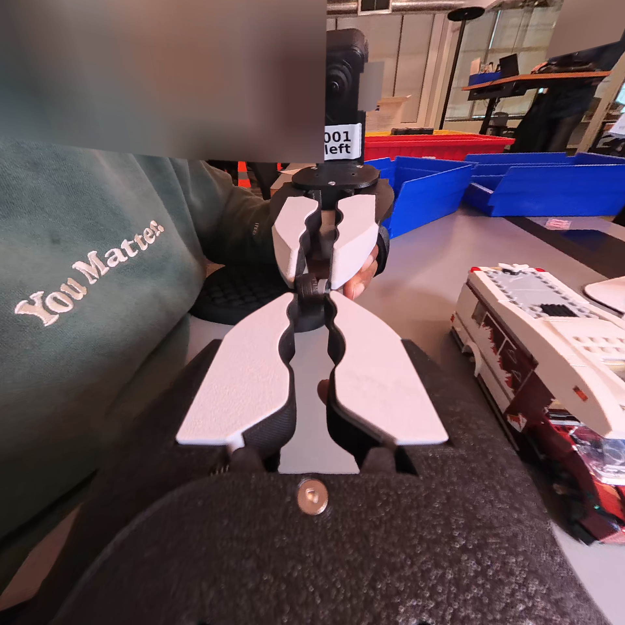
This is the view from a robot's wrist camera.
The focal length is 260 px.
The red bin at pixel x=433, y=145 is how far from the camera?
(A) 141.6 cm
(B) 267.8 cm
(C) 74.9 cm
C
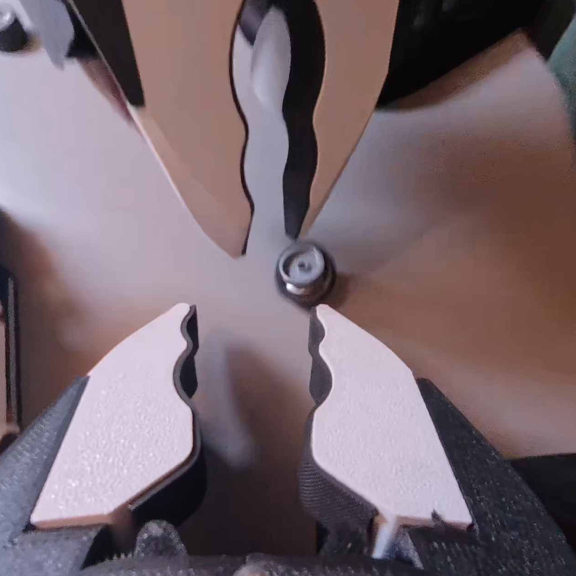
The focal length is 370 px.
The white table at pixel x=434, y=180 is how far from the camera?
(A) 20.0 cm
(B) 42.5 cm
A
